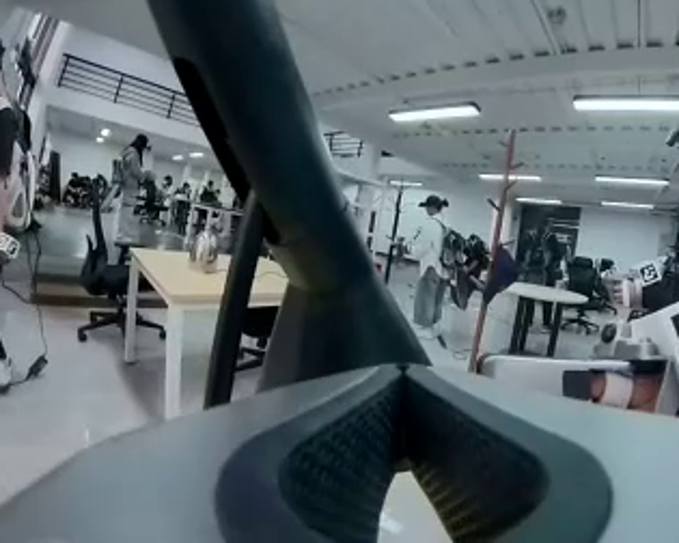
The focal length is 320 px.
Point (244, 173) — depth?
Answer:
approximately 0.4 feet
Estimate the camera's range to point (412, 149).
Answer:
approximately 14.9 feet
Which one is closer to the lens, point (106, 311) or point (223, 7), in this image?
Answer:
point (223, 7)
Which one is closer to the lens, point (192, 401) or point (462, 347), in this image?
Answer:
point (192, 401)
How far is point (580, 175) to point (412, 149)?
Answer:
approximately 8.7 feet
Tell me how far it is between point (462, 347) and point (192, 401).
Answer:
approximately 8.3 feet
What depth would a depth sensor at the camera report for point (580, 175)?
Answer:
approximately 12.8 feet
